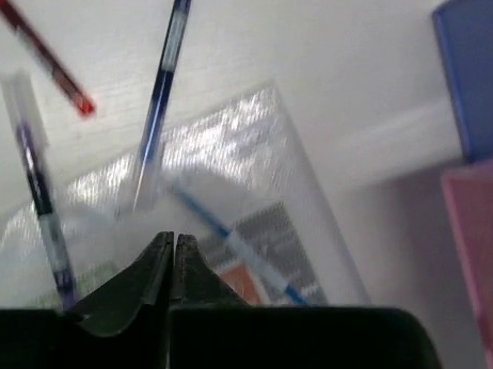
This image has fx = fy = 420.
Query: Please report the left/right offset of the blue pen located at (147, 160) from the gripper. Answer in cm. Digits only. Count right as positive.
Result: -2.1
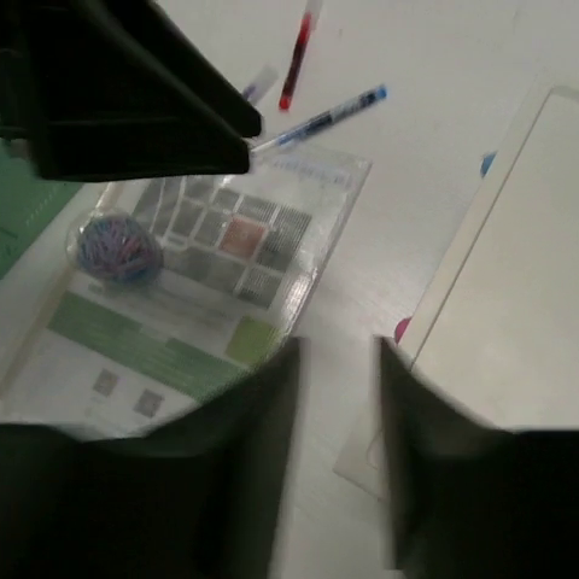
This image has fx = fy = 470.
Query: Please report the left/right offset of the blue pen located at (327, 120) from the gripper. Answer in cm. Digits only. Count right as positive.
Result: -2.5
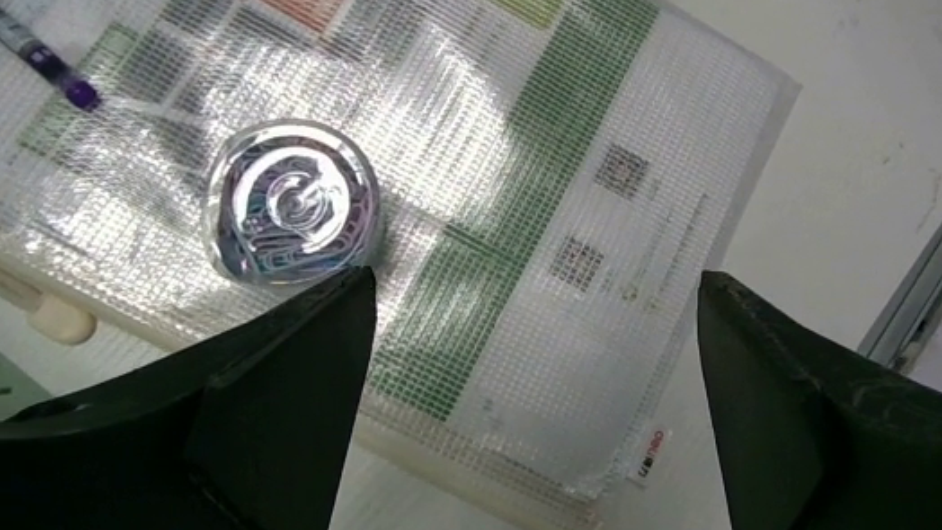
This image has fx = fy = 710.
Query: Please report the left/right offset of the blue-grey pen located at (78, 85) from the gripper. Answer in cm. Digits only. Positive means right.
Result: -17.9
